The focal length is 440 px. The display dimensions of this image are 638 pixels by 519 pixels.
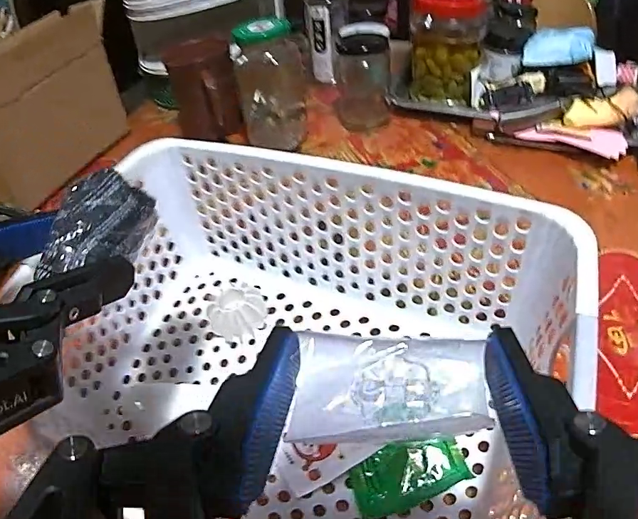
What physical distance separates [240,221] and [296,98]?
7.77 inches

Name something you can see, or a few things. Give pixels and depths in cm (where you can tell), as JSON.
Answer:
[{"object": "green sachet", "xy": [411, 471], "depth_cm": 22.7}, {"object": "flat clear plastic packet", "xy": [396, 386]}]

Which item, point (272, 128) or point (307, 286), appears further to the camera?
point (272, 128)

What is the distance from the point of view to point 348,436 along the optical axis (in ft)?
0.382

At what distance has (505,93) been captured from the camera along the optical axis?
0.449 meters

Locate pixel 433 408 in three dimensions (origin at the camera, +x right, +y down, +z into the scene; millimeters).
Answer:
(31, 42, 115)

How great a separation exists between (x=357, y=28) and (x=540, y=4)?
0.492 m

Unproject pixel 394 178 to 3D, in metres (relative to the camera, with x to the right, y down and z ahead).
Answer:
(0.042, -0.046, 0.242)

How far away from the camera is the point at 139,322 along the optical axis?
12.78 inches

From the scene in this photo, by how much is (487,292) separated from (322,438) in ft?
0.600

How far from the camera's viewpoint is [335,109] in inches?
21.41

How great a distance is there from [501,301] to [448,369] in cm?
16.5

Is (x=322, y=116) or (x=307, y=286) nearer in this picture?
(x=307, y=286)

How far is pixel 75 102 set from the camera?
18.81 inches

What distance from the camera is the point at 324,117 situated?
1.746ft

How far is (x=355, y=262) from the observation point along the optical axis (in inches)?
11.76

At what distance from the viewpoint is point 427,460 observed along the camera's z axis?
0.751ft

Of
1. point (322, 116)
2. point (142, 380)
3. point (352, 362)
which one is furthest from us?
point (322, 116)
